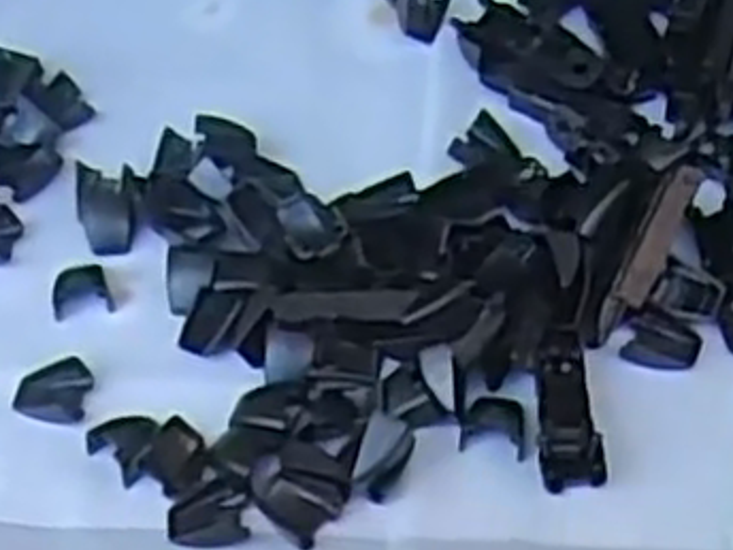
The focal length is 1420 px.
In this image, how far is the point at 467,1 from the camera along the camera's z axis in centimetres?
55.0

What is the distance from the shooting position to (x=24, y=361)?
1.498ft

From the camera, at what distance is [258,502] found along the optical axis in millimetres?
412

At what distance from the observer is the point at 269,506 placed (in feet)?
1.35

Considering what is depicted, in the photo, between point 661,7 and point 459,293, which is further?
point 661,7

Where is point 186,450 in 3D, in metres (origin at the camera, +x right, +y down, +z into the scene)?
(-0.054, 0.053, 0.427)

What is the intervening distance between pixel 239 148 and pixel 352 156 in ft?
0.13

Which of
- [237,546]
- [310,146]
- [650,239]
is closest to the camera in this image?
[237,546]

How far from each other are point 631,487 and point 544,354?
48mm

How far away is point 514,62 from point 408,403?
15.5cm

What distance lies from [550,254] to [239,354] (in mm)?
103

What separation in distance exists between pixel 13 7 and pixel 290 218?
177mm

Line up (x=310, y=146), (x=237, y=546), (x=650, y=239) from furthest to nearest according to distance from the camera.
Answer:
(x=310, y=146), (x=650, y=239), (x=237, y=546)

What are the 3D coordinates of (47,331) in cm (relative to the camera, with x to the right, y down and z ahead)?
(-10.4, 1.9, 46.5)

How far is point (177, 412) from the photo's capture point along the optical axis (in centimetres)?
43.4

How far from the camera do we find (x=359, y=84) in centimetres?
53.9

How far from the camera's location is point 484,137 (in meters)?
0.51

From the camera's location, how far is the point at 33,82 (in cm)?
53.4

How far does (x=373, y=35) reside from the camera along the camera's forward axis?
558mm

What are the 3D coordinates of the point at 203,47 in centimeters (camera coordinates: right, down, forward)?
(-6.4, -8.8, 56.0)

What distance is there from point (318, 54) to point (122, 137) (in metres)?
0.09

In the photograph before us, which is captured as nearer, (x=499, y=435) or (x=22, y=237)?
(x=499, y=435)
